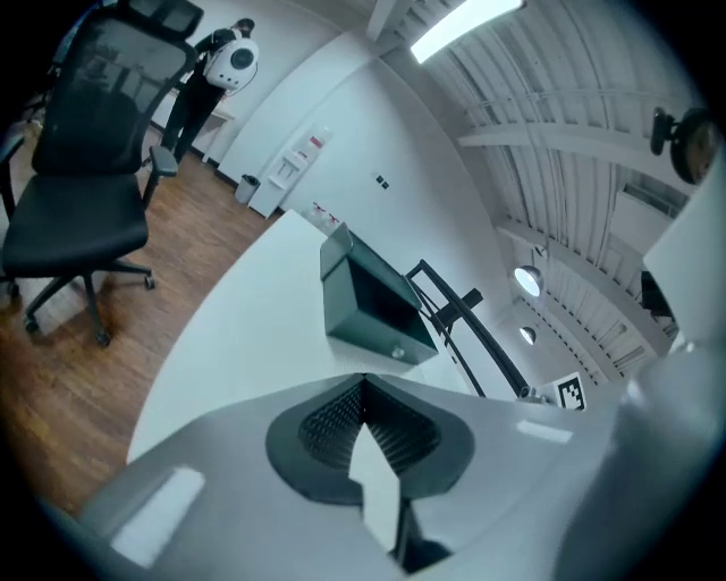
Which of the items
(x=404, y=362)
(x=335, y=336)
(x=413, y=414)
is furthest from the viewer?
(x=404, y=362)

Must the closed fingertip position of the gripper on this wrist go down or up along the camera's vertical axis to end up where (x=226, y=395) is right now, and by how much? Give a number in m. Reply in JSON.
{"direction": "down", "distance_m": 0.020}

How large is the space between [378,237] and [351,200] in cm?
67.8

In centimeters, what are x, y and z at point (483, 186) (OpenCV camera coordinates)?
(195.2, -167.2, 219.3)

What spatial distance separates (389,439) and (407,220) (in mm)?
2672

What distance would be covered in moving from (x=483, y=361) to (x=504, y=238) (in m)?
2.63

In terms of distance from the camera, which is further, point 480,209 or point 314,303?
point 480,209

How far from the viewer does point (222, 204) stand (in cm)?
135.4

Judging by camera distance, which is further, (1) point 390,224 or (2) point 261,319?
(1) point 390,224

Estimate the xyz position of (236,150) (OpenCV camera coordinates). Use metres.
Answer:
(-1.509, -1.663, 1.418)

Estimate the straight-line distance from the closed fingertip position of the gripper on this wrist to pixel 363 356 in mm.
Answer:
131

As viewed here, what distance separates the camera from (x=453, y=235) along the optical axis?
2633mm

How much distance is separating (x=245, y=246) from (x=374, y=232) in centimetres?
173.3

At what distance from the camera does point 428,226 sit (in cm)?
249.8

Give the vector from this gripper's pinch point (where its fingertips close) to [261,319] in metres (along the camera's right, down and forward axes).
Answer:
(-0.108, -0.024, 0.044)

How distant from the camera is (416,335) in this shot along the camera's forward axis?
1.200 ft

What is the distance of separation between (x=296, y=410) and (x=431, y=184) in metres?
2.80

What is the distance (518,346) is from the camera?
306.9 cm

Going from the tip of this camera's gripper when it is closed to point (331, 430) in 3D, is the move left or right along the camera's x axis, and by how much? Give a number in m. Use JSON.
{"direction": "left", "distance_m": 0.023}

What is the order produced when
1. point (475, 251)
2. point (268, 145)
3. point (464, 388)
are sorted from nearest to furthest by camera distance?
point (464, 388)
point (268, 145)
point (475, 251)

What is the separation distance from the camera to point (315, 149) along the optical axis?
157.2 centimetres

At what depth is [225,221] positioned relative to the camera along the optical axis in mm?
1255

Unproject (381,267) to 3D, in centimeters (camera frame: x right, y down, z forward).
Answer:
(4.0, -4.9, 37.1)

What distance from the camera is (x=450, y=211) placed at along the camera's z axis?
94.62 inches

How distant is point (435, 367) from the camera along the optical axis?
417 mm

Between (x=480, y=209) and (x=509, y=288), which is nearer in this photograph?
(x=480, y=209)

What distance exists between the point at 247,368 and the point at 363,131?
2552 millimetres
